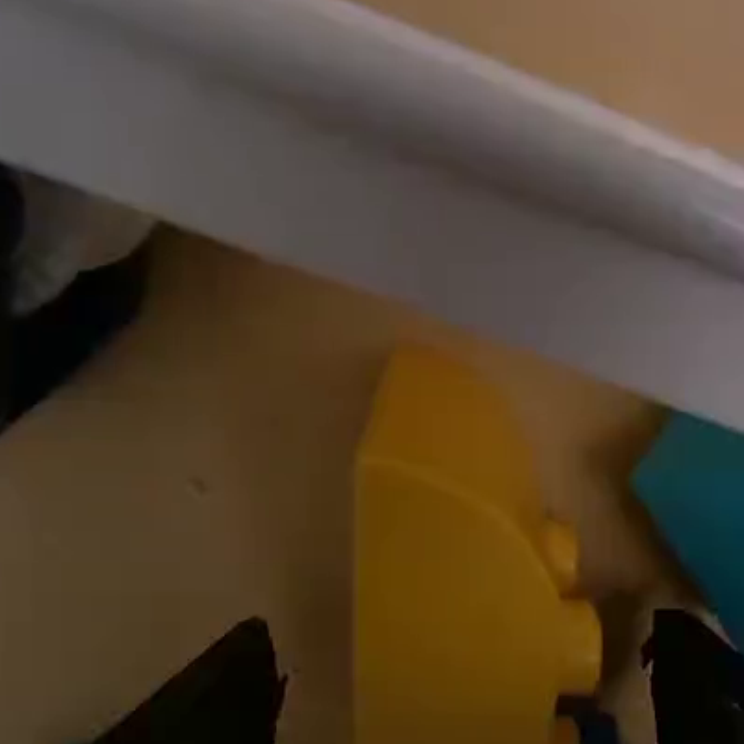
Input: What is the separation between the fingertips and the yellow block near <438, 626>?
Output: Around 1.2 in, I'd say.
